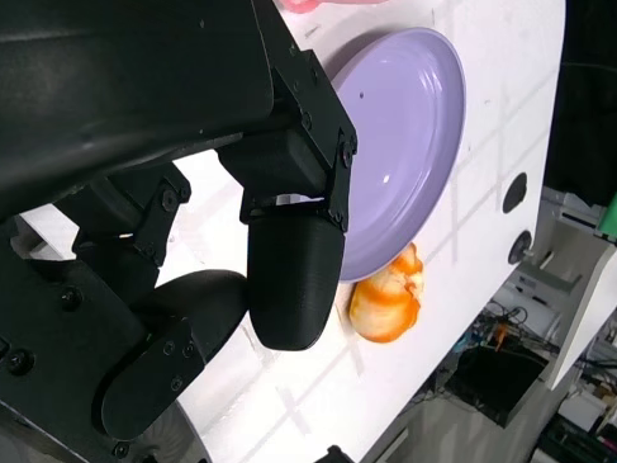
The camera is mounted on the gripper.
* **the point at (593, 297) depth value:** 46 in
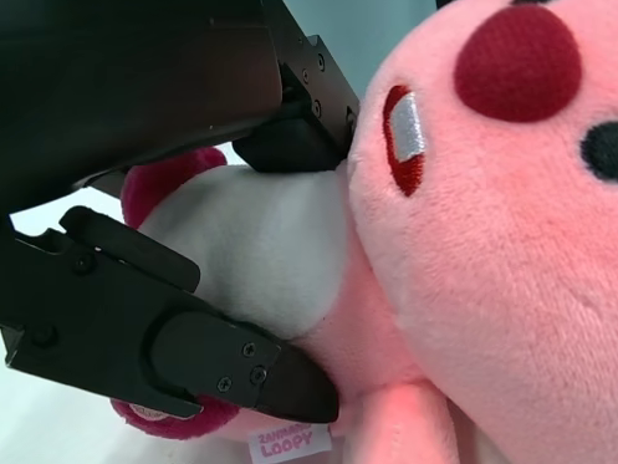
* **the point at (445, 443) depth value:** 4 in
